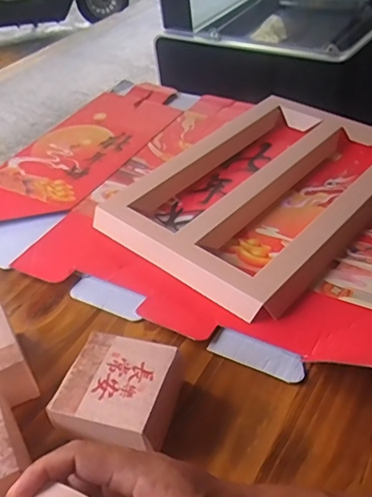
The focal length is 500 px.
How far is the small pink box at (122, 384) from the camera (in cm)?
44.2
